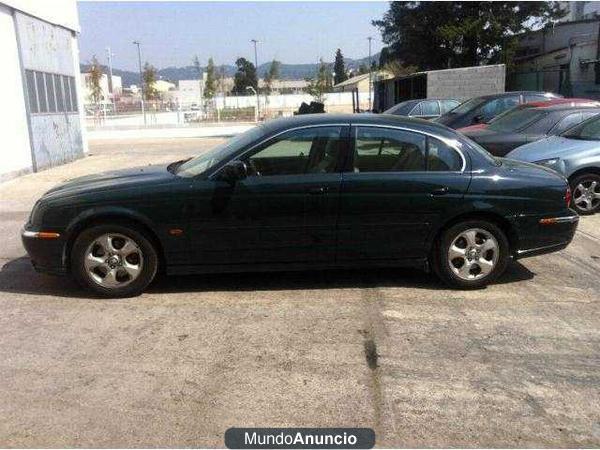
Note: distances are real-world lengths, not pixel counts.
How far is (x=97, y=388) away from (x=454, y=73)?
22.2m

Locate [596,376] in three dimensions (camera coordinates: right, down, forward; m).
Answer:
(1.84, 0.94, 3.79)

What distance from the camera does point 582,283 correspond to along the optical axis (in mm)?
5609

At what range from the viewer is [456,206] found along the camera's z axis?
206 inches

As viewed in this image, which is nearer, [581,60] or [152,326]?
[152,326]

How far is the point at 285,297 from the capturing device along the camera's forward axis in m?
5.25

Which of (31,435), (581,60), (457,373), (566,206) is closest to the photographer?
(31,435)

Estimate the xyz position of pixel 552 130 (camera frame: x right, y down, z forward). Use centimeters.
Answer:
(399, -149, 962)

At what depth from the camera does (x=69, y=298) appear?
17.5ft

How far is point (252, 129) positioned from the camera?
18.8 ft

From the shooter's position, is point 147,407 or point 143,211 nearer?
point 147,407

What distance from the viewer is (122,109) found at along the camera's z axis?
49.4m

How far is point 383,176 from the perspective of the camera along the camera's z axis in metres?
5.20

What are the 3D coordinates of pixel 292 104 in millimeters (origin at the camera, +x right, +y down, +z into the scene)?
(-817, -13121, 66312)

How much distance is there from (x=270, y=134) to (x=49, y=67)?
531 inches

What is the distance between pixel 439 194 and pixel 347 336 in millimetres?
1577

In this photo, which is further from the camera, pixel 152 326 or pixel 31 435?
pixel 152 326

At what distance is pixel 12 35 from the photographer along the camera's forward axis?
558 inches

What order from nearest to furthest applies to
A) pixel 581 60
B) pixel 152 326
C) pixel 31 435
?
pixel 31 435 → pixel 152 326 → pixel 581 60

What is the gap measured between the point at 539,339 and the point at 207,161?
3.09m

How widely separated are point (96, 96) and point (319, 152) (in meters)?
55.4

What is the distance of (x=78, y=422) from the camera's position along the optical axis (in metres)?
3.33

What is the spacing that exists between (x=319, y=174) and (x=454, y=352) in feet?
6.19
